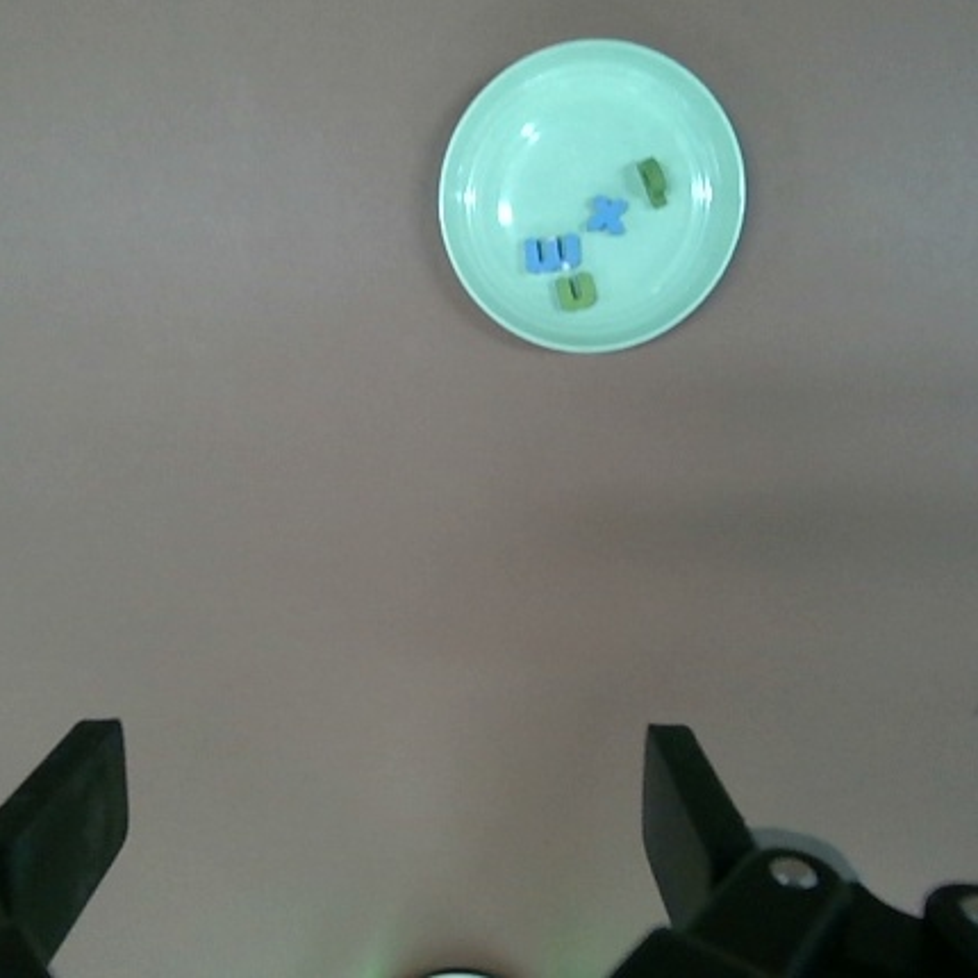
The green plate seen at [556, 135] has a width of 20.2 centimetres.
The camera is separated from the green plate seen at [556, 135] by 59.4 centimetres.
